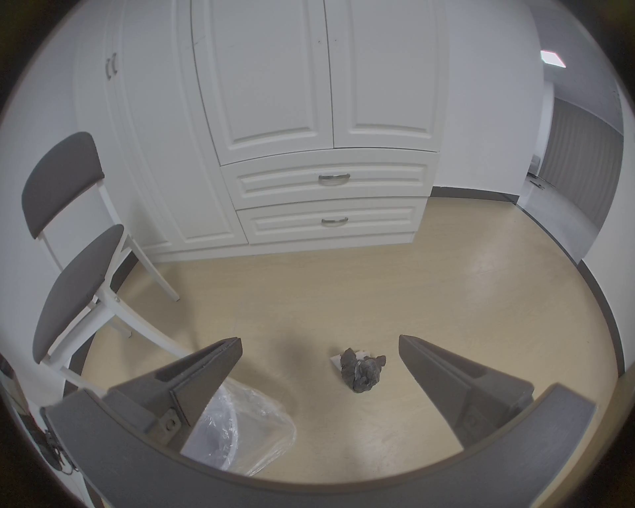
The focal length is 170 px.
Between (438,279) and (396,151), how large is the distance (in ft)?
1.756

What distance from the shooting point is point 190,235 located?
28.34 inches

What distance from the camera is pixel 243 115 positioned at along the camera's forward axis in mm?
416

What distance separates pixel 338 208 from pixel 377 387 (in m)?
0.620

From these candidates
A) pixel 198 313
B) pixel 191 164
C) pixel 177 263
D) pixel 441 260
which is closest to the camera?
pixel 191 164

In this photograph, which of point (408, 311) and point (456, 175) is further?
point (456, 175)

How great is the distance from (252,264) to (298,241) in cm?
24.7

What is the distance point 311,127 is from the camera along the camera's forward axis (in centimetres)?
45.9

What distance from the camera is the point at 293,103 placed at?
407 millimetres

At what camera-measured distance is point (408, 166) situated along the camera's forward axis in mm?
535

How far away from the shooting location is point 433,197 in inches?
46.94

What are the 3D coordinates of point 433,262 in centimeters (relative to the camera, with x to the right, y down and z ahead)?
(53.7, 3.7, 70.2)

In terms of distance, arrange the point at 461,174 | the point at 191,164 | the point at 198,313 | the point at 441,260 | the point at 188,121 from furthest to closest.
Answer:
1. the point at 461,174
2. the point at 441,260
3. the point at 198,313
4. the point at 191,164
5. the point at 188,121

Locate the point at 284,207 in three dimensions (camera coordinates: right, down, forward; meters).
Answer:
(-0.128, -0.183, 0.652)

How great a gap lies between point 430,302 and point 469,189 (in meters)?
1.275

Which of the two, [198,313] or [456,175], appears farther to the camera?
[456,175]

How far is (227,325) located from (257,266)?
1.004 ft

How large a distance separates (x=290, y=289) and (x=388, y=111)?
718 mm

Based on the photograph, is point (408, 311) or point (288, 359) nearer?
point (288, 359)

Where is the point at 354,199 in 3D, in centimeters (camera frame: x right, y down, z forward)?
(14.4, -21.3, 63.3)

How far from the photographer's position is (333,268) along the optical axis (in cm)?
73.1

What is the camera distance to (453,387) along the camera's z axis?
4.4cm

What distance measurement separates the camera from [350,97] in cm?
39.6
